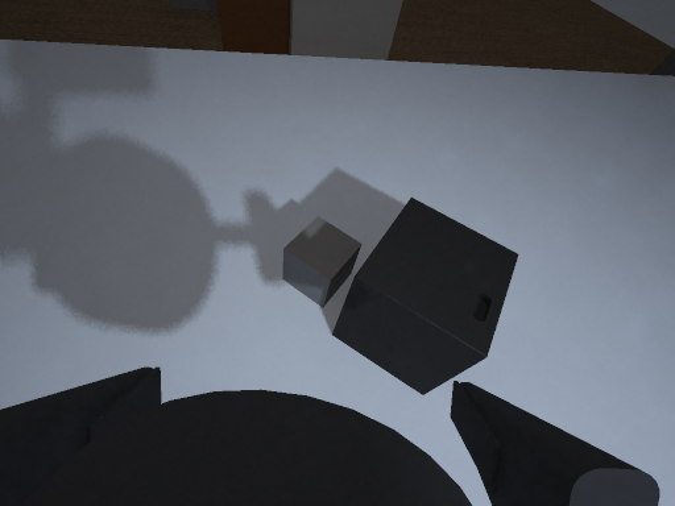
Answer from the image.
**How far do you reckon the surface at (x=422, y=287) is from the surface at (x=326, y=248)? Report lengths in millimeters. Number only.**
77

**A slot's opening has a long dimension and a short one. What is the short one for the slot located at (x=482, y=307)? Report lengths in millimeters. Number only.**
7

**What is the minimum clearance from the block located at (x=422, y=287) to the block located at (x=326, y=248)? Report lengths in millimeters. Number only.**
14

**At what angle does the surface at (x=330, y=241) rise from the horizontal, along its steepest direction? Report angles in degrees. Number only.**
0

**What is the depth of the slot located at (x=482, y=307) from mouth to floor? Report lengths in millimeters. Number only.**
5

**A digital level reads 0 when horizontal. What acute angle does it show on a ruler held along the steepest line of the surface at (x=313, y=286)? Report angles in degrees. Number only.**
90

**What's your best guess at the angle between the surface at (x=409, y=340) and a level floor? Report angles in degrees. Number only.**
90

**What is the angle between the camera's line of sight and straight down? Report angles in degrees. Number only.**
37

